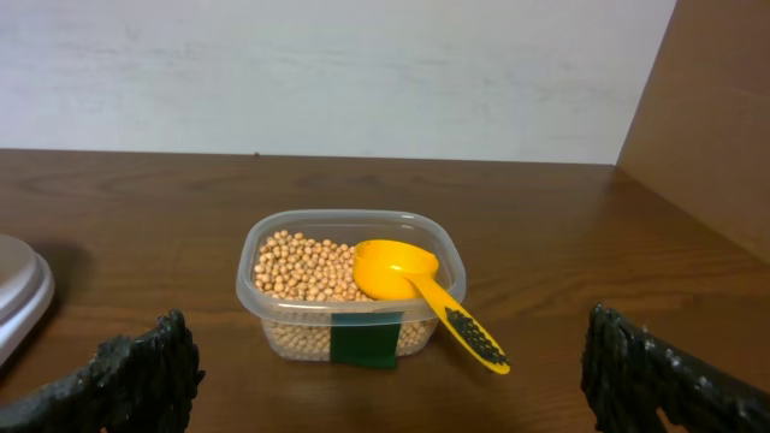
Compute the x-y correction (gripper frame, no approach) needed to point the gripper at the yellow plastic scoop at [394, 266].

Right by 0.008 metres / down by 0.083 metres.

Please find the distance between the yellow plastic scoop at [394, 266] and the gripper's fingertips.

Approximately 0.193 metres.

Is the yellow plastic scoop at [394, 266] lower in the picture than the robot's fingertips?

No.

